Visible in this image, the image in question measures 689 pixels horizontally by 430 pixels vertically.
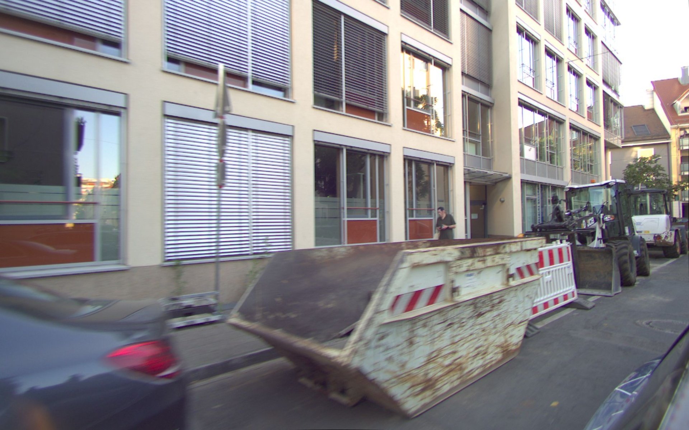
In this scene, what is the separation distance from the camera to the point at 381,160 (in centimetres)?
984

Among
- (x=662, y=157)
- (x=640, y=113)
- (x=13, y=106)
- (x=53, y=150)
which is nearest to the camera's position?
(x=13, y=106)

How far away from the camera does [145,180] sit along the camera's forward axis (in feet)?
19.1

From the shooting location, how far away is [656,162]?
136 ft

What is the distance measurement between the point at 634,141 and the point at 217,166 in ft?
170

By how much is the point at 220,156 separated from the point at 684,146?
177 feet

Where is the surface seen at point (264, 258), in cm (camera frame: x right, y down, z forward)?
(-150, 92, 712)

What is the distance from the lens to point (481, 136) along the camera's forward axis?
15.1 m

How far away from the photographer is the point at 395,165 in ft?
32.1

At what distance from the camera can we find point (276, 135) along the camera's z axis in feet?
24.5

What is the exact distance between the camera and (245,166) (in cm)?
700

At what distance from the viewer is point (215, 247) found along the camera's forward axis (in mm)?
6571

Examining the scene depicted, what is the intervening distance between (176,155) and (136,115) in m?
0.83

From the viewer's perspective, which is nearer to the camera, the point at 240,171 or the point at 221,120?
the point at 221,120

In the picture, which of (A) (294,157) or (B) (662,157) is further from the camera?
(B) (662,157)

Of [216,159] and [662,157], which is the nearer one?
[216,159]

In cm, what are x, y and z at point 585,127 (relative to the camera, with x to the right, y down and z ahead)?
(1410, -463, 2045)

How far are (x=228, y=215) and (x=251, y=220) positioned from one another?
0.49m

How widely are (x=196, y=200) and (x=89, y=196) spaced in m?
1.57

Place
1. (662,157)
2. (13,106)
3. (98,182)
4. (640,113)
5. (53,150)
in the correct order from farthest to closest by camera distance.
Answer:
(640,113)
(662,157)
(53,150)
(13,106)
(98,182)

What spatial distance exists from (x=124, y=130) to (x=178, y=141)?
0.83m

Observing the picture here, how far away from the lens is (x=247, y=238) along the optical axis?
6.99 metres

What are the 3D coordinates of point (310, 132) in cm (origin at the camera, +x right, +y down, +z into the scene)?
(-65, -169, 796)
